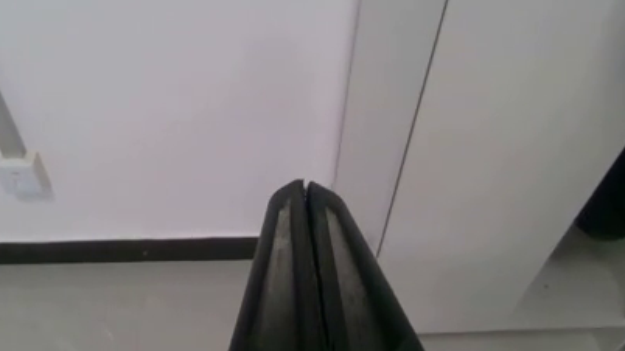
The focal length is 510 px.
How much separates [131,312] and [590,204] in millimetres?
917

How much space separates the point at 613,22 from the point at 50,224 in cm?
105.0

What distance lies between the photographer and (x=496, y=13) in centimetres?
49.7

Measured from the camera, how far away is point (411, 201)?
0.671 m

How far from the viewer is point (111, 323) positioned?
106.3cm

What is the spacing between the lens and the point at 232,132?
3.130ft

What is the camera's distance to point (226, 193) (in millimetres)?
1062

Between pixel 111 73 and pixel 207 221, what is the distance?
1.309 ft

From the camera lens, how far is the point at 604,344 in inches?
43.58

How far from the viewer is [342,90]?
0.922 m

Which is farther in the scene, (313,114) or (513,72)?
(313,114)

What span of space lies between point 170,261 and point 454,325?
651 millimetres

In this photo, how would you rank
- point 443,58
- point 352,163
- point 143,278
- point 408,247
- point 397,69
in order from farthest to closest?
point 143,278 → point 352,163 → point 408,247 → point 397,69 → point 443,58

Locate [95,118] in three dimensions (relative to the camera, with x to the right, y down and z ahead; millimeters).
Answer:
(-394, -103, 902)

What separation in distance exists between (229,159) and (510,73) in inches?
22.92

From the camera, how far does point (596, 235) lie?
833 mm

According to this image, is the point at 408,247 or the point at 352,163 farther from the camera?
the point at 352,163

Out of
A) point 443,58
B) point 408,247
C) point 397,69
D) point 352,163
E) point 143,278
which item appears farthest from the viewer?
point 143,278

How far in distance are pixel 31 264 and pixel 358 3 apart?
934 millimetres

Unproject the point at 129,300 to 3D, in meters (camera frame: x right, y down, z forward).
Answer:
(-0.415, 0.283, 1.105)

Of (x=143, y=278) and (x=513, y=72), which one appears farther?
(x=143, y=278)

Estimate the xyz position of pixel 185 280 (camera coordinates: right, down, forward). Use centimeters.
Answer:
(-29.7, 24.4, 115.6)

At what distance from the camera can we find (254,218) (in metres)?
1.119
